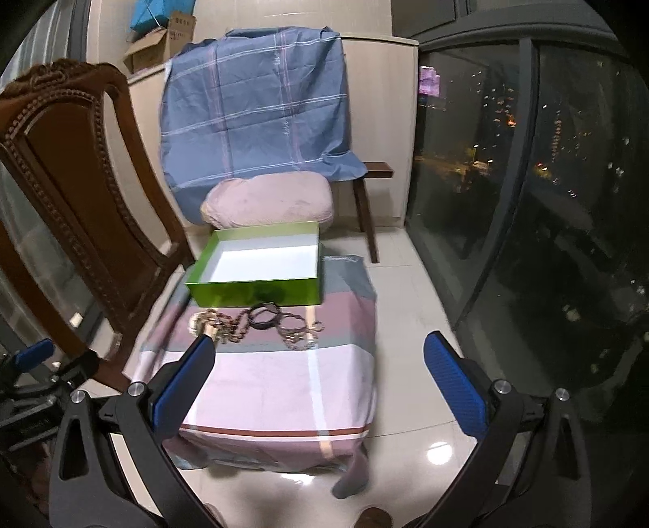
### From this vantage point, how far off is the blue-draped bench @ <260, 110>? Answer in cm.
99.1

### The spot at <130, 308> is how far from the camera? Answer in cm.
37.1

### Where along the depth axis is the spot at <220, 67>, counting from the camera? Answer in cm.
84.2

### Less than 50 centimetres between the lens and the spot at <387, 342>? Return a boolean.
false

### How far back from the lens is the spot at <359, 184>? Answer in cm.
111.5

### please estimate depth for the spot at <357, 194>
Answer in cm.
114.4

